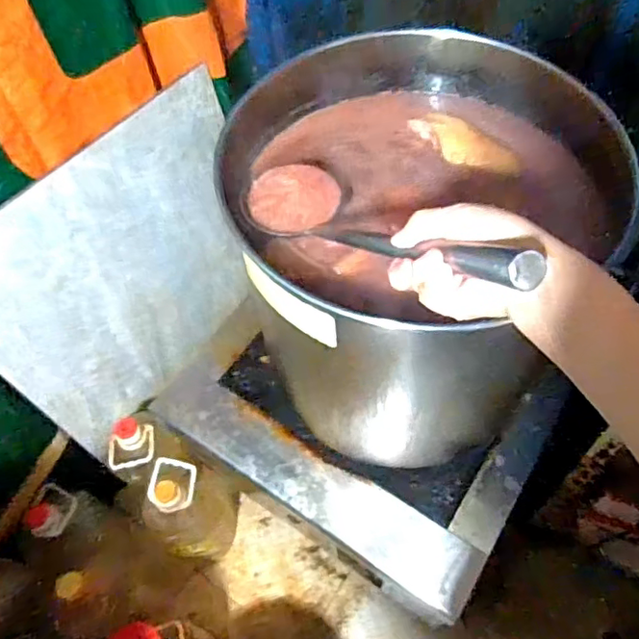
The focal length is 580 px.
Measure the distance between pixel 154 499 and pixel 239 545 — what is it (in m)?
0.353

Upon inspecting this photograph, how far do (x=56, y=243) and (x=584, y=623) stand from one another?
1280mm

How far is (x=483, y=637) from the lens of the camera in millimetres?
1329

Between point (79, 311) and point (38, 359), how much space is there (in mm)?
114

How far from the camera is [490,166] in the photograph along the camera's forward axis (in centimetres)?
80.9

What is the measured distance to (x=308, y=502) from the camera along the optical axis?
1.006m

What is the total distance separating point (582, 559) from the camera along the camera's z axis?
1.217m

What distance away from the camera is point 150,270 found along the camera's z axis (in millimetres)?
1223

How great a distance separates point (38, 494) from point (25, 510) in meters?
0.036

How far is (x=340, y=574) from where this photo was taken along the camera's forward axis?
1.356 m

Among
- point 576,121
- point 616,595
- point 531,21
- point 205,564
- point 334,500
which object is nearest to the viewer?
point 576,121

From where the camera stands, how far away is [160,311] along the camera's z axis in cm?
130.9

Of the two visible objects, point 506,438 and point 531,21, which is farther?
point 506,438

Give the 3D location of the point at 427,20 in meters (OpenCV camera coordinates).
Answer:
(0.186, -0.512, 0.989)

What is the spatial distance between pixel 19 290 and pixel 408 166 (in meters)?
0.688

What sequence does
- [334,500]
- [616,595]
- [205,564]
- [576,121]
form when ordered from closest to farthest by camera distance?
1. [576,121]
2. [334,500]
3. [616,595]
4. [205,564]

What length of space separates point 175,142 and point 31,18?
0.328 m

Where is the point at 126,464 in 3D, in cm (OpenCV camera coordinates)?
(-38.4, 28.8, 118.3)

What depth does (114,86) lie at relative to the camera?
0.981 meters

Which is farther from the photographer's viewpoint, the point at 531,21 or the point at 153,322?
the point at 153,322

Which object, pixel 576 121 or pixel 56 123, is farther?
pixel 56 123

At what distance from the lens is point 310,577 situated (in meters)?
1.368

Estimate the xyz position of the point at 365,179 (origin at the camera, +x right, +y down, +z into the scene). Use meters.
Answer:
(0.067, -0.204, 0.848)
